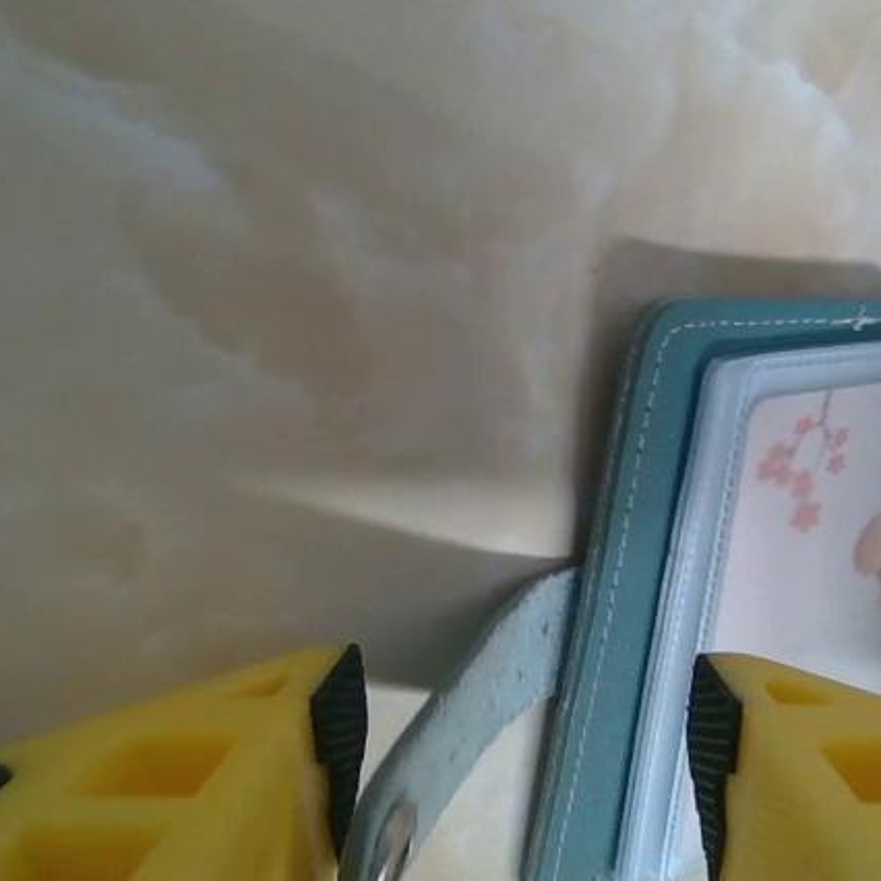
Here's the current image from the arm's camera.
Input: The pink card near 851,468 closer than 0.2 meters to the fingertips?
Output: Yes
